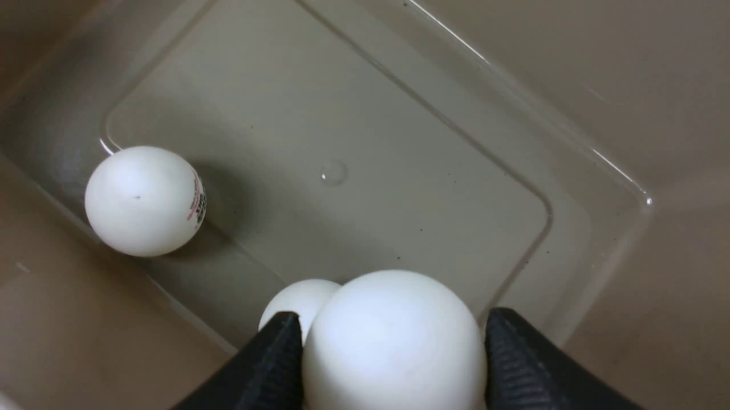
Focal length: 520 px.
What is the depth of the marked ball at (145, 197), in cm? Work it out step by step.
Actual size ≈ 4.0 cm
Edges: (145, 146), (145, 257)
Apparent size = 257 − 146 = 111 px
Depth = focal length × actual size ÷ apparent size = 520 × 4.0 ÷ 111 = 18.7 cm
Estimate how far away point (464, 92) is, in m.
0.228
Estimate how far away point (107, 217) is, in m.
0.177
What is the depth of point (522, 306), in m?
0.219
